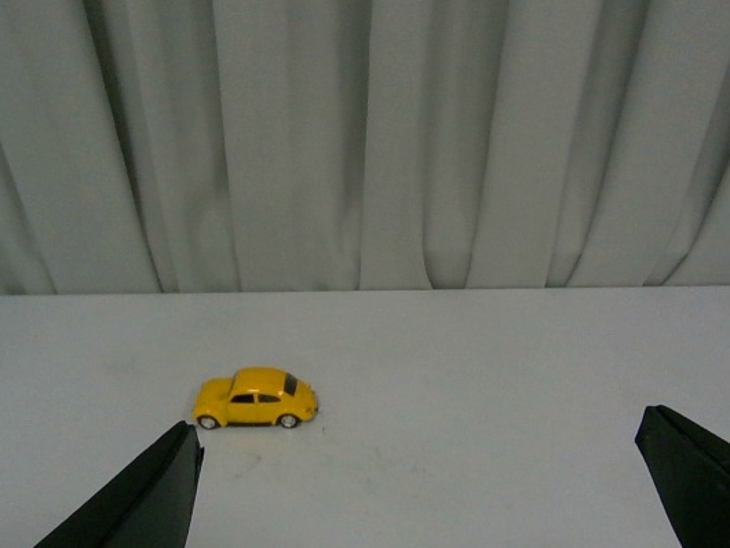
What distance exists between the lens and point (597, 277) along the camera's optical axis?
66.4 centimetres

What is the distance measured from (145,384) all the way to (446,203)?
0.372 m

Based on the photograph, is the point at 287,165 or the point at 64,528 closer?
the point at 64,528

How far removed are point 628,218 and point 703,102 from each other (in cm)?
13.2

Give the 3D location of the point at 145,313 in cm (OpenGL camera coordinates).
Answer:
(-25.9, -4.6, -63.8)

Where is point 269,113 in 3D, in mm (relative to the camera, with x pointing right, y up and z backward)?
(-94, 156, -541)

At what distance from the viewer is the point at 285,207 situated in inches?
23.49

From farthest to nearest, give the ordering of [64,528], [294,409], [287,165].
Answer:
[287,165]
[294,409]
[64,528]

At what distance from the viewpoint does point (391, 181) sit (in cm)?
58.8

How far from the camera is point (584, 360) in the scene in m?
0.560

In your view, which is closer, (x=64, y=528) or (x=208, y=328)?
(x=64, y=528)

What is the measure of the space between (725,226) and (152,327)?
0.662 m

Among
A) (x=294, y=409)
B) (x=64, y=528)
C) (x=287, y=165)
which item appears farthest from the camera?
(x=287, y=165)

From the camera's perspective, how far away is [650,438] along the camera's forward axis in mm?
99

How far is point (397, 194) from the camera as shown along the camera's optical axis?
59.6cm

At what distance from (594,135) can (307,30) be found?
31.6cm

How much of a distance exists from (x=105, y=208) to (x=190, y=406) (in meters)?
0.254

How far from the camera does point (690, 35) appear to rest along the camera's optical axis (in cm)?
51.9

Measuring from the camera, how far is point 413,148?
1.875ft

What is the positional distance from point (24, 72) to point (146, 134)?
4.61 inches

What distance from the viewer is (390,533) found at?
36.6 centimetres

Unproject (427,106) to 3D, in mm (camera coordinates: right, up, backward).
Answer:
(62, 167, -559)
